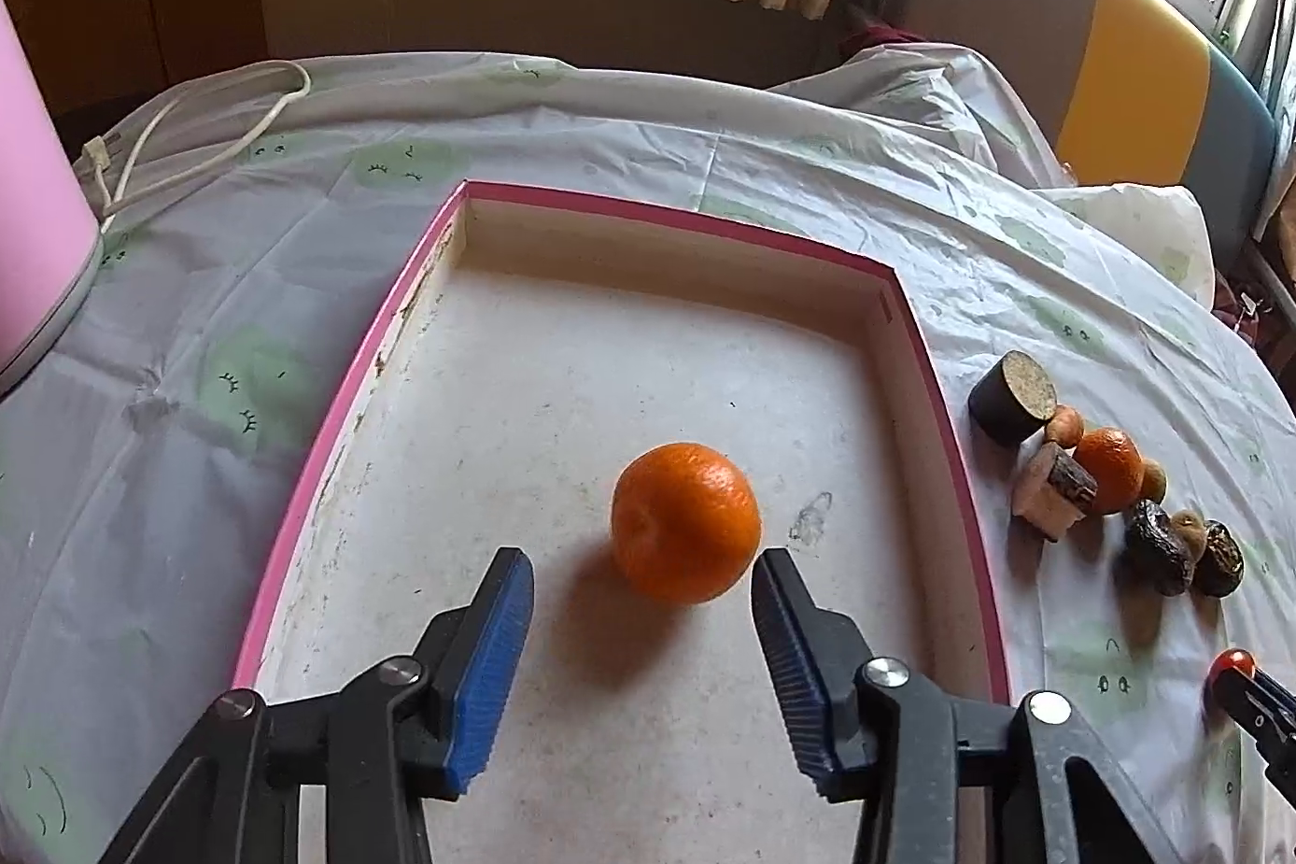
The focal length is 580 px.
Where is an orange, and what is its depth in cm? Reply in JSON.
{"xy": [684, 523], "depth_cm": 12.6}
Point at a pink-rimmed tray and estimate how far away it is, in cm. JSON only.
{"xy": [944, 402], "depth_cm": 17.7}
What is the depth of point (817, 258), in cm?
22.3
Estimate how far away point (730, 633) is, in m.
0.148
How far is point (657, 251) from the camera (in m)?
0.223
